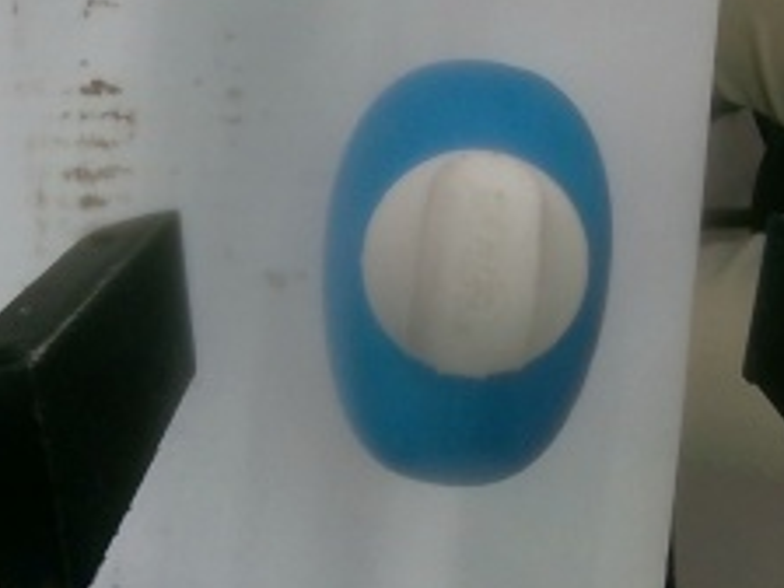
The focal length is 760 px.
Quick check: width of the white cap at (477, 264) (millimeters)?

32 millimeters

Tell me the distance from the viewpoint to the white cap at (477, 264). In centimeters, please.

10 centimeters

